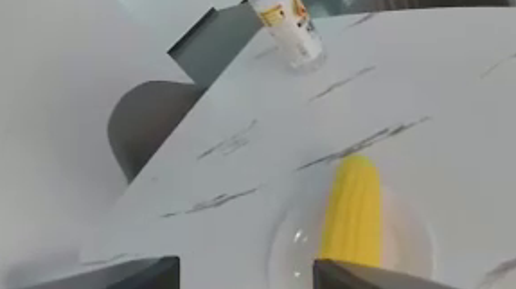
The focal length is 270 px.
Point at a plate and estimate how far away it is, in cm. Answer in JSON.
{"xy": [293, 252], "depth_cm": 25.8}
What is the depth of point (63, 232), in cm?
90.1
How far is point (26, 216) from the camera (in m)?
0.812
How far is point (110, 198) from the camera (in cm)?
104.0
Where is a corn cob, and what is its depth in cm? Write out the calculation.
Position in the image: (353, 209)
Edge pixels: (327, 205), (381, 213)
Apparent size = sqrt((381 - 327)^2 + (213 - 205)^2) = 55 px
Physical size: about 4.5 cm
Distance = focal length * physical size / apparent size = 270 * 4.5 / 55 = 22.1 cm
